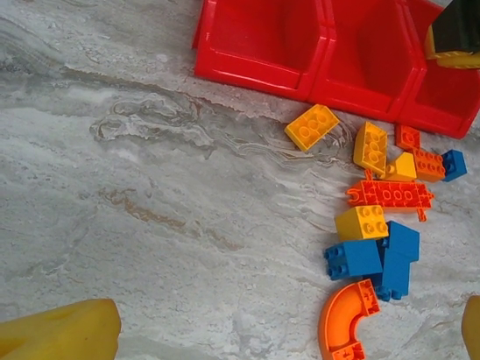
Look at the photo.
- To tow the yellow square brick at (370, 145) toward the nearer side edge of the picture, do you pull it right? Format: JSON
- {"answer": "yes"}
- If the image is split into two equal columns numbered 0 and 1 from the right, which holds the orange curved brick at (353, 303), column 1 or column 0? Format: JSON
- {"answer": "column 0"}
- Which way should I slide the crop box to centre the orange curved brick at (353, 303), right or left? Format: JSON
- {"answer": "right"}
